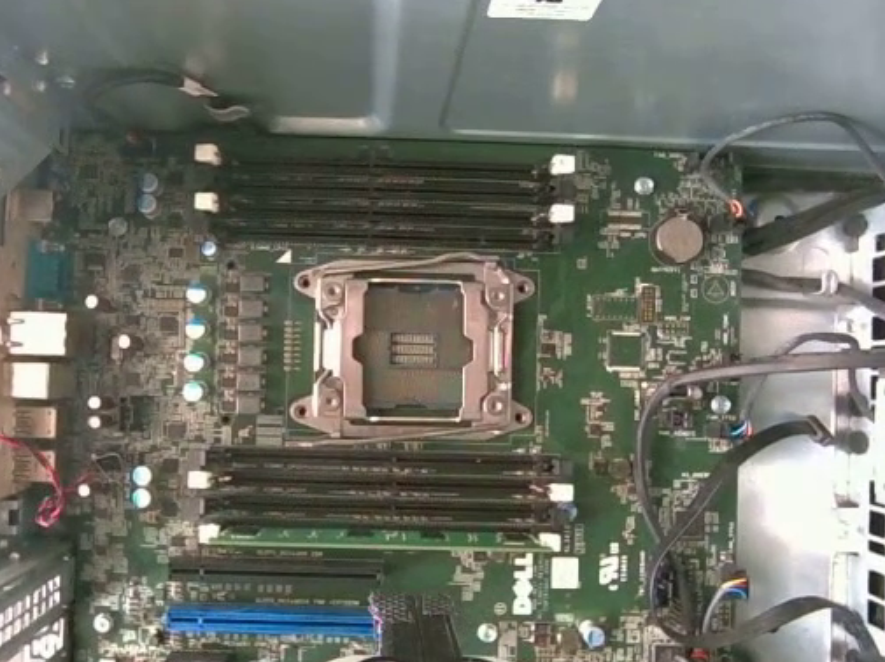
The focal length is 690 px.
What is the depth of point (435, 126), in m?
0.289
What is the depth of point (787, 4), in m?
0.184
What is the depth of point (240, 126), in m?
0.293
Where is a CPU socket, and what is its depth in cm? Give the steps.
Position in the image: (414, 335)
Edge pixels: (314, 347), (510, 347)
Span in pixels = 510 − 314 = 196 px
True span ≈ 8.3 cm
Depth = focal length × true span ÷ span in pixels = 690 × 8.3 ÷ 196 = 29.2 cm
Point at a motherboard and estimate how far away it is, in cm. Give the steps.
Position in the image: (368, 361)
Edge pixels: (58, 436), (633, 436)
Span in pixels = 633 − 58 = 575 px
True span ≈ 24.6 cm
Depth = focal length × true span ÷ span in pixels = 690 × 24.6 ÷ 575 = 29.5 cm
